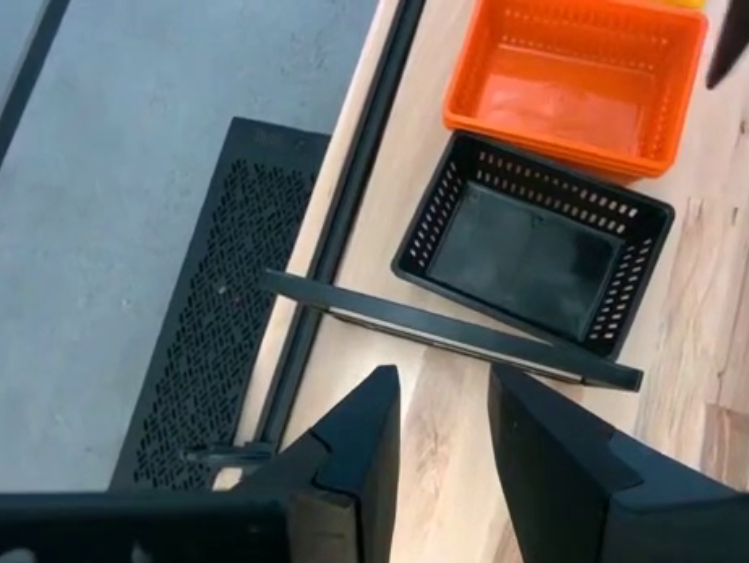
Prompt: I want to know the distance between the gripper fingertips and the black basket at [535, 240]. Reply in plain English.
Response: The gap from the gripper tips to the black basket at [535, 240] is around 316 mm.

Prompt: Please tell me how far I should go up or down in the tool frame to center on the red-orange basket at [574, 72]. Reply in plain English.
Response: For the arm to point straight at the red-orange basket at [574, 72], its up/down shift in the tool frame is 82 mm up.

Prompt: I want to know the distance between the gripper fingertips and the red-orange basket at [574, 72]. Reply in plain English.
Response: The gap from the gripper tips to the red-orange basket at [574, 72] is around 388 mm.

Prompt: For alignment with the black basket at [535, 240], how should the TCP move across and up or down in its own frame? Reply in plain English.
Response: Aligning the claw with the black basket at [535, 240] in the end effector's frame takes 97 mm right and 42 mm down.

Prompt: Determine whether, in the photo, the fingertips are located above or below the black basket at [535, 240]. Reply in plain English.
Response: In the photo, the fingertips are below the black basket at [535, 240].

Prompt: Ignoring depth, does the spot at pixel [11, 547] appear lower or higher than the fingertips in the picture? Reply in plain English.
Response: In the picture, the spot at pixel [11, 547] appears lower than the fingertips.

